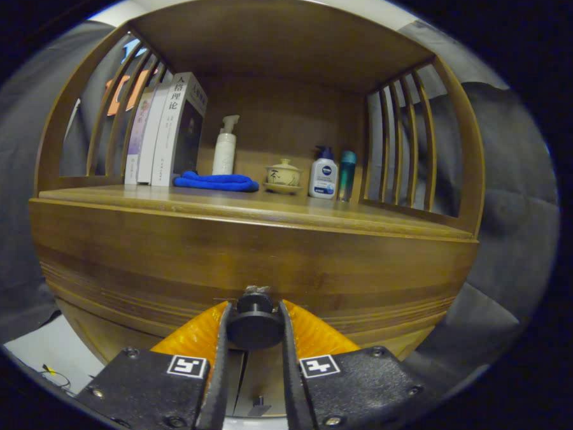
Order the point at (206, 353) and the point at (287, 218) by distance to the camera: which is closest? The point at (206, 353).
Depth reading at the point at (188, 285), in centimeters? 13.0 cm.
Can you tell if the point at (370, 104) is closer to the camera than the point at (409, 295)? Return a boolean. False
